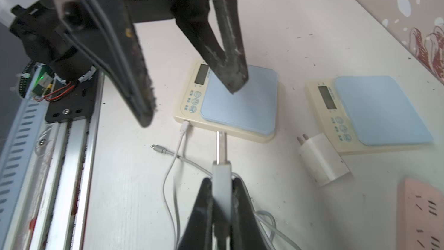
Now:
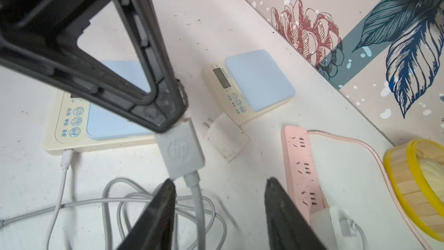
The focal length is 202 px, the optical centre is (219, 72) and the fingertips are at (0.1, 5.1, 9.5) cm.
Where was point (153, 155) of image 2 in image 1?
[244, 150]
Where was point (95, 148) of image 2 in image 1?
[203, 126]
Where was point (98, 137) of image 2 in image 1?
[207, 118]
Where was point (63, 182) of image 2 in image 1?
[179, 142]
